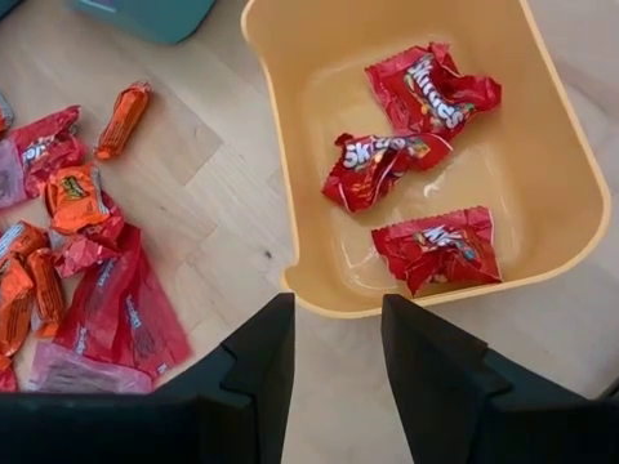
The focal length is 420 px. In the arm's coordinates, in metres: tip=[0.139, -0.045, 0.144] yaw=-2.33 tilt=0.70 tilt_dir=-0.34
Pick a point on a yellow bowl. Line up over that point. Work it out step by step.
Yellow bowl: pixel (557, 155)
Where the gripper would land: (401, 330)
Offset right in the picture ≈ 0.083 m
Offset up in the picture ≈ 0.077 m
Picture right, in the arm's axes = (cos(yaw), sin(yaw)) = (cos(-2.33), sin(-2.33)) = (-0.688, -0.725)
Picture up, in the arm's axes = (-sin(yaw), cos(yaw)) = (0.725, -0.688)
Move = offset right × picture right + offset up × picture up = 0.083 × (-0.688, -0.725) + 0.077 × (0.725, -0.688) = (-0.001, -0.113) m
New position = tip + move = (0.139, -0.045) + (-0.001, -0.113) = (0.138, -0.158) m
Length of the move = √((-0.001)² + (-0.113)²) = 0.113 m
Lined up to begin with (within 0.02 m)? 0.113 ≥ 0.02, so no
